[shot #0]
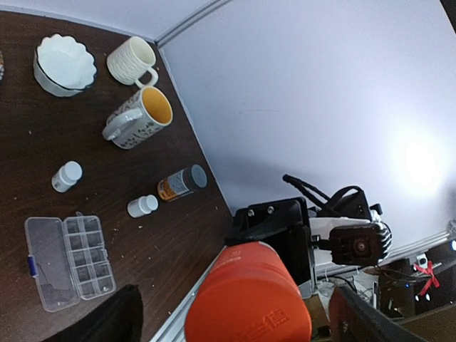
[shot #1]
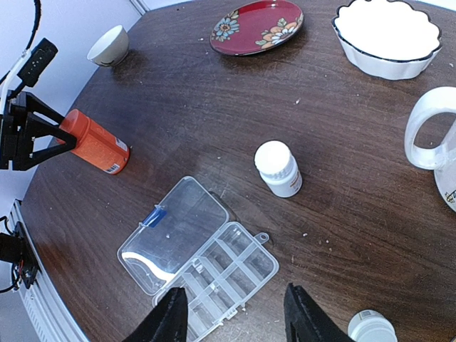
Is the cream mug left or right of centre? Right.
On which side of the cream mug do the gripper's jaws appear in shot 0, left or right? Right.
